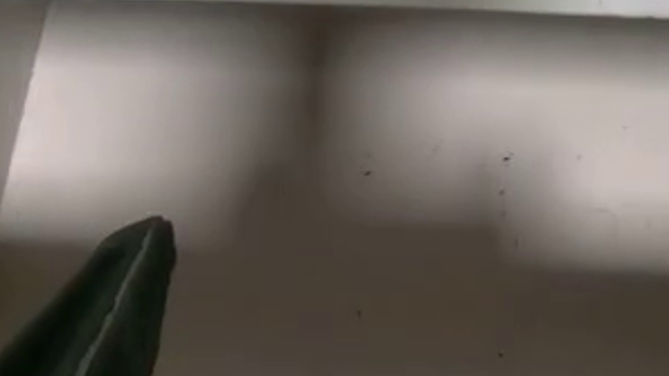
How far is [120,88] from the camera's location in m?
0.342

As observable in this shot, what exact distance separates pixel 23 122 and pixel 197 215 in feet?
0.289

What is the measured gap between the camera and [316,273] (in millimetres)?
307

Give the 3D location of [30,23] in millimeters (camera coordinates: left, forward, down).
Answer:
(130, 337, -70)

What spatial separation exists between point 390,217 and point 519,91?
0.084 m

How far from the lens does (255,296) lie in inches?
11.91

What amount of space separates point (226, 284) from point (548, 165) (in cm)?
14.7

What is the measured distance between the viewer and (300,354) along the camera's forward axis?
0.960ft

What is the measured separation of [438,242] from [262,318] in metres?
0.080

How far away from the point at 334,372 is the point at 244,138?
0.112 m

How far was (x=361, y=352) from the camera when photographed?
293 millimetres

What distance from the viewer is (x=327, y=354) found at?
11.52 inches

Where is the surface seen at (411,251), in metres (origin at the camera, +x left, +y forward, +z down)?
(-0.033, 0.308, 0.027)

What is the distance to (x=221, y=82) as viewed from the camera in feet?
1.129

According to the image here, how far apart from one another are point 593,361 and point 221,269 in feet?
0.513

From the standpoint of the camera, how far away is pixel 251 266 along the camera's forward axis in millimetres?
308

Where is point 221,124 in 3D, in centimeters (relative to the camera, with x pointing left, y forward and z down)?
(4.9, 33.6, -2.7)

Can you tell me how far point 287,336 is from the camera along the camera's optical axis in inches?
11.65
